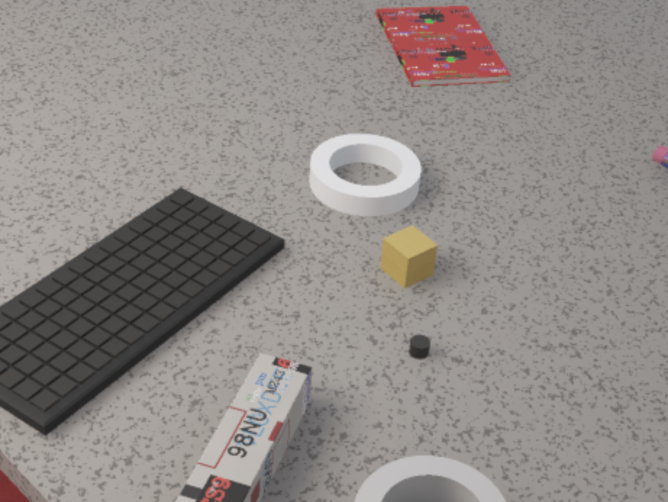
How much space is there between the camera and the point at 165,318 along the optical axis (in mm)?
1017

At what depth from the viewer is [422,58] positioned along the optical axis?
140.9cm

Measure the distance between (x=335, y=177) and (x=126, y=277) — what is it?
9.61 inches

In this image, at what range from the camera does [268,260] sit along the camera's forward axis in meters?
1.11

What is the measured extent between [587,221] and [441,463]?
417mm

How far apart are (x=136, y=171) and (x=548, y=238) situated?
42.3cm

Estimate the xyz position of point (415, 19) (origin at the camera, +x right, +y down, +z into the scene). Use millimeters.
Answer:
(104, -296, 1487)

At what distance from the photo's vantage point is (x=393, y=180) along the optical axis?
1.18 m

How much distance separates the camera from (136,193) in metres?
1.18

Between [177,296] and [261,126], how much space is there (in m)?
0.31

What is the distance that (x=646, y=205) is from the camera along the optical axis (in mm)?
1216

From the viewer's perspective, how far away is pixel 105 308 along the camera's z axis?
3.352 ft

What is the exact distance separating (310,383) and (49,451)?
207 mm

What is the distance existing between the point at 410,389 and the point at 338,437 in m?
0.08

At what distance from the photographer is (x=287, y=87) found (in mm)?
1354

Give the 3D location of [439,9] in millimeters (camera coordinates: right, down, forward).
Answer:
(138, -315, 1514)

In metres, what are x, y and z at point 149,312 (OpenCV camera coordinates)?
(-0.158, 0.053, 1.019)

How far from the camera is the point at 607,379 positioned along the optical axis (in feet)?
3.31
